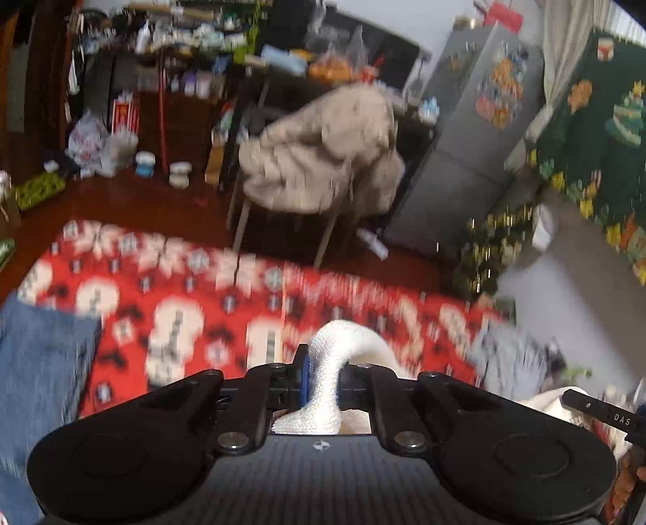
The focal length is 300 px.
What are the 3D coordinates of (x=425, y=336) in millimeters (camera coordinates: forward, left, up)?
(508, -183, -95)

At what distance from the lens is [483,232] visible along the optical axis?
1372mm

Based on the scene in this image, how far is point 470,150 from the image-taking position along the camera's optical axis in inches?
50.34

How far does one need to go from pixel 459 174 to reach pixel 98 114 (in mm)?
2365

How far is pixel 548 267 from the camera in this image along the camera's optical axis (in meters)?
1.118

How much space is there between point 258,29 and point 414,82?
0.999 meters

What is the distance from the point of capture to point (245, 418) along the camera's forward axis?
0.221 feet

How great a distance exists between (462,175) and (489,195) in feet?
0.741

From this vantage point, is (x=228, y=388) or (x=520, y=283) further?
(x=520, y=283)

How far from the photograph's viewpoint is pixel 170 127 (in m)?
1.326

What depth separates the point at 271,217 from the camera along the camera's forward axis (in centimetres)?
152.3

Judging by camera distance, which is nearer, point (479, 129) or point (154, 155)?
point (479, 129)

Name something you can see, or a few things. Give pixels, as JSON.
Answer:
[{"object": "black bar", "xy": [606, 412]}]

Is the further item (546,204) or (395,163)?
(546,204)

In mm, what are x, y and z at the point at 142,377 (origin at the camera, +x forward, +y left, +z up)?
(289, 208, -110)

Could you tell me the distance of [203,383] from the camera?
0.083m

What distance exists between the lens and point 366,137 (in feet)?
2.630

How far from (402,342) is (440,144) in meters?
1.198
